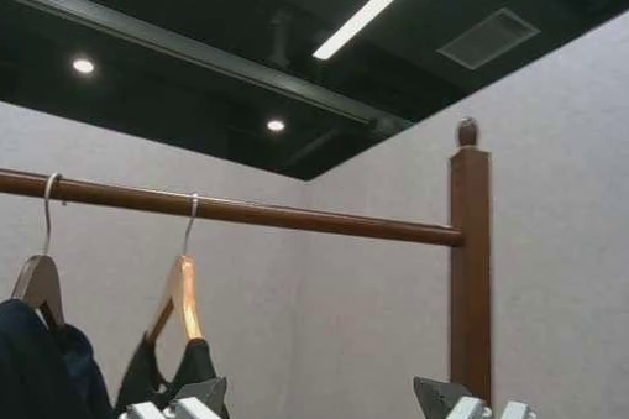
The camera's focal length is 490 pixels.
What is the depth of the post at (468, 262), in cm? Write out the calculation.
Physical size ≈ 4.4 cm
Opposite edges: (450, 262), (489, 262)
Size in the image = 489 − 450 = 39 px
Depth = focal length × physical size / size in the image = 490 × 4.4 / 39 = 55.3 cm
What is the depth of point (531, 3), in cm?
333.1
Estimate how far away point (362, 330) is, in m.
2.083
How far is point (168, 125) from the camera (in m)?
5.087
